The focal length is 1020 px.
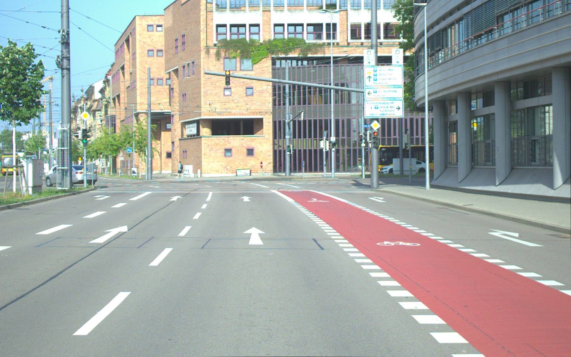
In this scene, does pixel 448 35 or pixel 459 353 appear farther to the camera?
pixel 448 35

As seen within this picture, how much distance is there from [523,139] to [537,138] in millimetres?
1493

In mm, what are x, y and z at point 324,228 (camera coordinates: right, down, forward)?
(927, 1220, 23160)

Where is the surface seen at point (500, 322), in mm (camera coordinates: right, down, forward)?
(2080, 1402, 9760)

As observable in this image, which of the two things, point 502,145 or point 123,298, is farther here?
point 502,145

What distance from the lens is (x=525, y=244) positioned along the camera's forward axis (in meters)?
19.6

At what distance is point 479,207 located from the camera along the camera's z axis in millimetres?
31759

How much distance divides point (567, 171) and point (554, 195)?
3.24 ft

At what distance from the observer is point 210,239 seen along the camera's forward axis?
19.8 metres

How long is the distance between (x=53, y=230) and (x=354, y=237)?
20.5 ft

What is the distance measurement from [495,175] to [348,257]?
26.3 metres

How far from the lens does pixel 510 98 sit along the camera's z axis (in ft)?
126

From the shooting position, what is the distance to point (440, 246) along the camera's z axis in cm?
1882

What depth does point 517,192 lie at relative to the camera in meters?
37.0

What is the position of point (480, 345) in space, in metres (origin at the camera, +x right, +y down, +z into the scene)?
(1.62, 1.39, 8.37)

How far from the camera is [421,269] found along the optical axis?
14.6m

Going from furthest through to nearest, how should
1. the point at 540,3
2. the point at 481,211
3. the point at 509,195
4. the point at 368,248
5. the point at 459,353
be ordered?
the point at 509,195, the point at 540,3, the point at 481,211, the point at 368,248, the point at 459,353

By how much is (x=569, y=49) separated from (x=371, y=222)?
9706 millimetres

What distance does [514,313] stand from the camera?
10.2 m

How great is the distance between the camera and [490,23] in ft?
128

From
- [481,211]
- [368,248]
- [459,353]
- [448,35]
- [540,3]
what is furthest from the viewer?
[448,35]

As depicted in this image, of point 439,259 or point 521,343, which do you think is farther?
point 439,259

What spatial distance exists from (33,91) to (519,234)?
835 inches
